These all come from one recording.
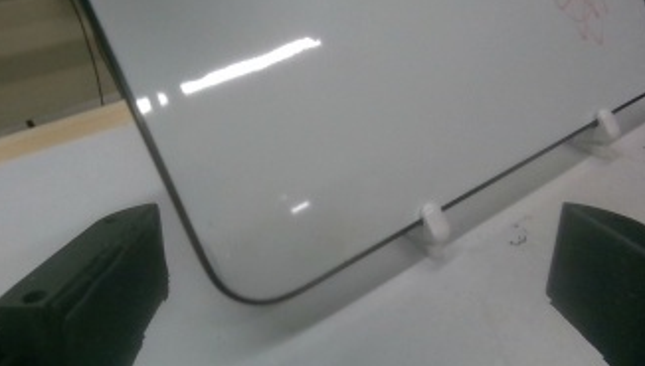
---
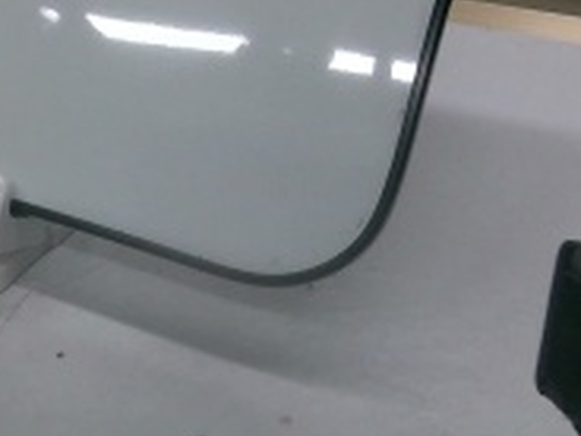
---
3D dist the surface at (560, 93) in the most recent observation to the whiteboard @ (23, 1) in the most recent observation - 24.0 cm
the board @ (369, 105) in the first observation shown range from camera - 23.9 cm
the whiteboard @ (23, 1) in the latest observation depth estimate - 19.2 cm
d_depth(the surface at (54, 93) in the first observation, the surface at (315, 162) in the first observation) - 107.4 cm
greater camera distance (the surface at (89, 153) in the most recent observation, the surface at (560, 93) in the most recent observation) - the surface at (560, 93) in the most recent observation
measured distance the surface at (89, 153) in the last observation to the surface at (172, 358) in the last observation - 6.1 cm
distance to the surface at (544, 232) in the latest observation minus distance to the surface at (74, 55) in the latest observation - 5.8 cm
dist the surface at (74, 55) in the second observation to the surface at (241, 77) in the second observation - 5.0 cm
